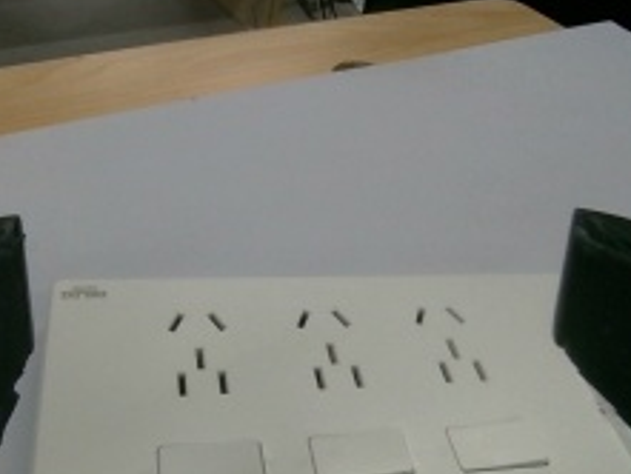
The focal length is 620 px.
* **the strip near 338,404 depth from viewpoint (mm):** 198
* **the spot at pixel 255,366 z-depth (mm):** 200
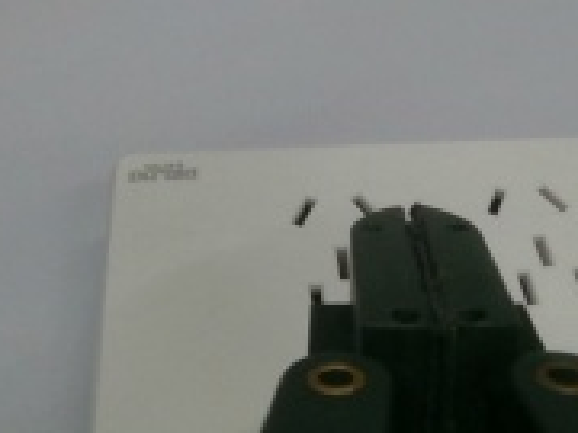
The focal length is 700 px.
* **the spot at pixel 316,197 depth from viewpoint (mm):** 157
* **the spot at pixel 380,271 z-depth (mm):** 90
